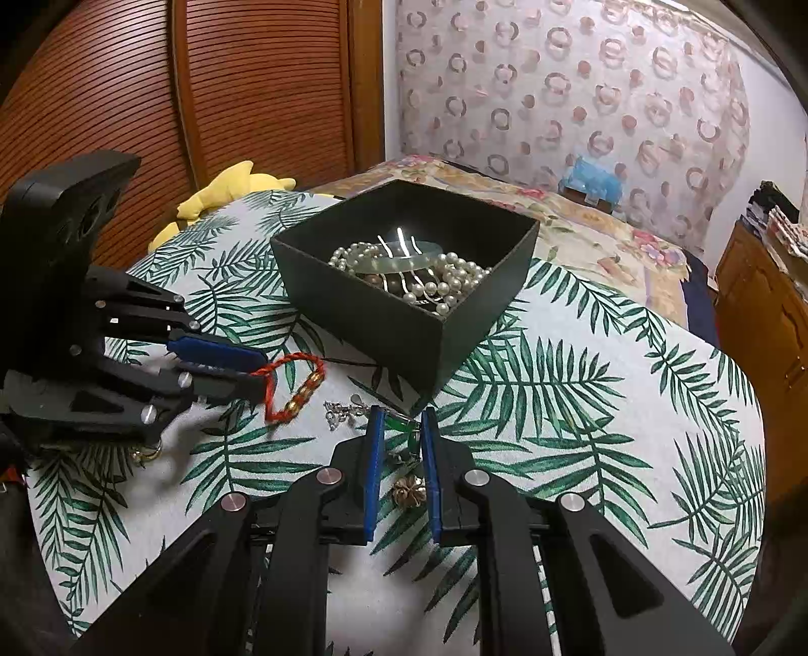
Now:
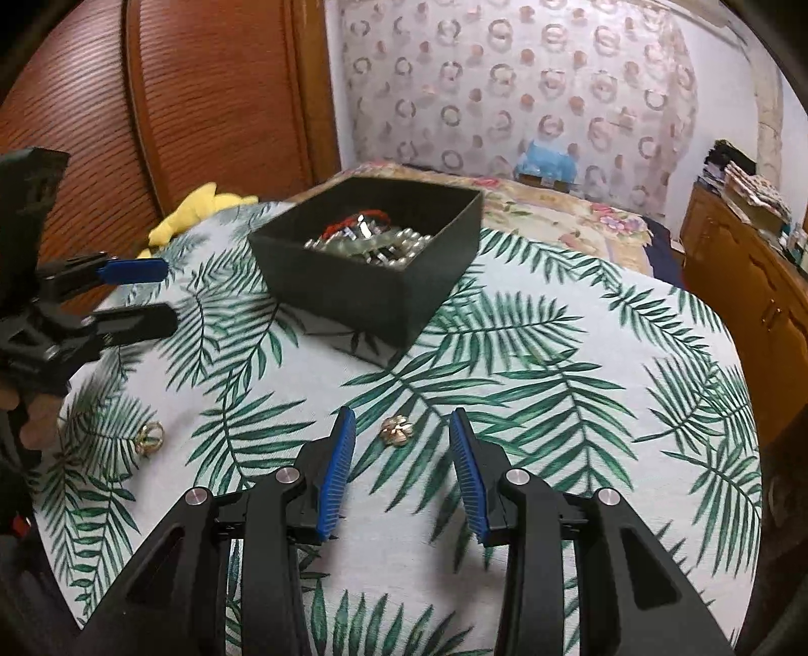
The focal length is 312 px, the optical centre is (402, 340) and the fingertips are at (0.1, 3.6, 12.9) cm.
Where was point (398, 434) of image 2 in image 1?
[409, 497]
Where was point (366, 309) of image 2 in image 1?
[395, 345]
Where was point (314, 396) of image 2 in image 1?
[324, 435]
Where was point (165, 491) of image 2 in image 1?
[159, 504]
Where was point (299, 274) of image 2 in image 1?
[324, 294]
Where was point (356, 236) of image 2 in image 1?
[393, 253]
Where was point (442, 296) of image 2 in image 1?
[480, 336]
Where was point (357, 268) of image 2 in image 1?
[394, 304]
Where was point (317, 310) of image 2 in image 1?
[339, 332]
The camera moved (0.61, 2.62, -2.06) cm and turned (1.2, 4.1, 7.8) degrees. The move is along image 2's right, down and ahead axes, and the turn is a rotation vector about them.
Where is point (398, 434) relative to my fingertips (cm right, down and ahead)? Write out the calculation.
Same point in image 1: (409, 497)
Lens distortion: too large to triangulate
Depth by eye: about 14.4 cm
Right of the camera: about -0.2 cm
Down from the camera: about 4.5 cm
From the fingertips = (right, down, depth) - fingertips = (-0.2, 4.5, 14.4) - (0.1, 3.6, 12.9) = (-0.3, 0.9, 1.5) cm
Between the fingers? maybe
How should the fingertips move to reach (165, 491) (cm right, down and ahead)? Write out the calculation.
Same point in image 1: (159, 504)
Lens distortion: too large to triangulate
Depth by eye: about 12.3 cm
Right of the camera: about -13.5 cm
Down from the camera: about 8.6 cm
From the fingertips = (right, down, depth) - fingertips = (-13.5, 8.6, 12.3) - (0.1, 3.6, 12.9) = (-13.6, 5.0, -0.6) cm
Between the fingers? no
